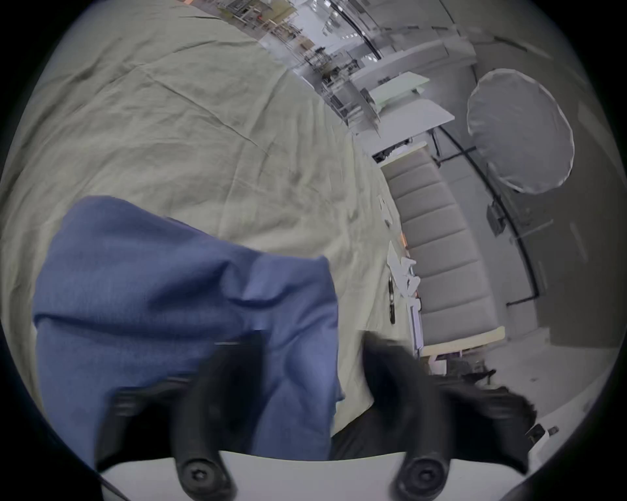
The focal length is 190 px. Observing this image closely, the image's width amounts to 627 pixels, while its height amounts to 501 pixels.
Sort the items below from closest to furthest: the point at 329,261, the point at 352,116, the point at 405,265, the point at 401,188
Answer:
the point at 329,261, the point at 405,265, the point at 401,188, the point at 352,116

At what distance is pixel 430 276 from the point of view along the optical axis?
2.432 feet

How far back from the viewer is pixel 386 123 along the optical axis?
260.1 centimetres

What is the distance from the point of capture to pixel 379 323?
0.343 m

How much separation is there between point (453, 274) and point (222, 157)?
35.56 inches

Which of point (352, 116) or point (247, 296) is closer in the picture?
point (247, 296)

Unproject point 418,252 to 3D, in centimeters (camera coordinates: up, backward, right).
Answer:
(-0.6, -81.0, 50.8)

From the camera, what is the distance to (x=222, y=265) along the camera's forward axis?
137mm

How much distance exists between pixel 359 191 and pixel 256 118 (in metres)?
0.357

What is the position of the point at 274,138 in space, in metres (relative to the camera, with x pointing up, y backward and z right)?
(0.179, -0.257, -0.062)

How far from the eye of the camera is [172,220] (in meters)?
0.114

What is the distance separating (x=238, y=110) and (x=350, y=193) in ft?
1.060

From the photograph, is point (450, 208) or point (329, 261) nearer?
point (329, 261)

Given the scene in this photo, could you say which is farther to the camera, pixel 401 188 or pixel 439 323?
pixel 401 188

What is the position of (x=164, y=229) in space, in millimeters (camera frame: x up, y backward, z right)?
(16, -107, -109)

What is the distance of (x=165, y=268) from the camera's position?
0.322 feet

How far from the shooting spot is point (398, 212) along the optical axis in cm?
94.1

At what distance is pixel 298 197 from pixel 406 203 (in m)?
0.873

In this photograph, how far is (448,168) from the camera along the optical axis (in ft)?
21.063

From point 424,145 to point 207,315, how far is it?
136.2 centimetres

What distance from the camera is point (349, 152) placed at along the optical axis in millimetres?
612

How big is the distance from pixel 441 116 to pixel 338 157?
9.351 ft

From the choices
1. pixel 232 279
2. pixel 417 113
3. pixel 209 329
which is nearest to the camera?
pixel 209 329
